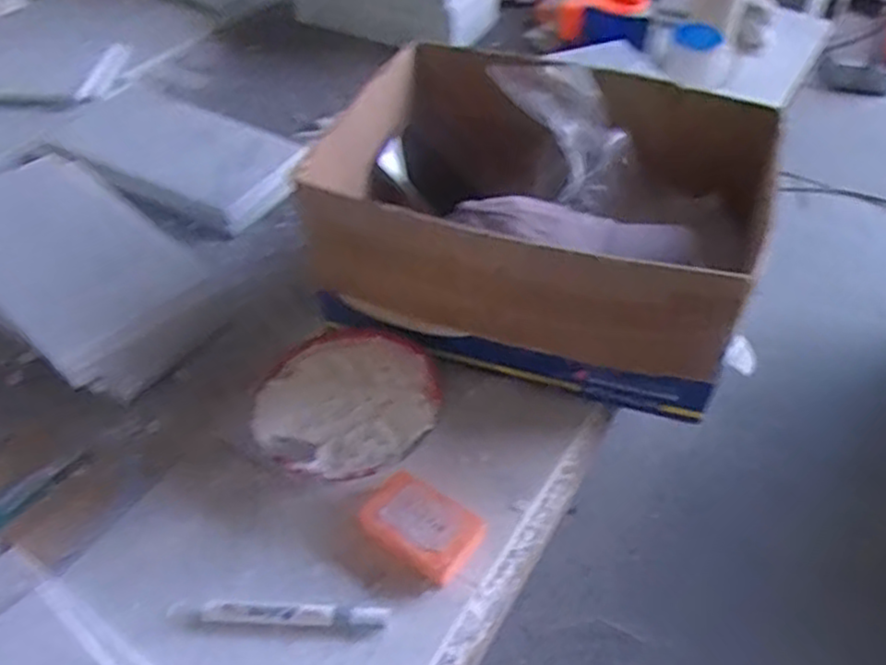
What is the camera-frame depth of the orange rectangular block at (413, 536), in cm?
63.2
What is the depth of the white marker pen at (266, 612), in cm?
58.8
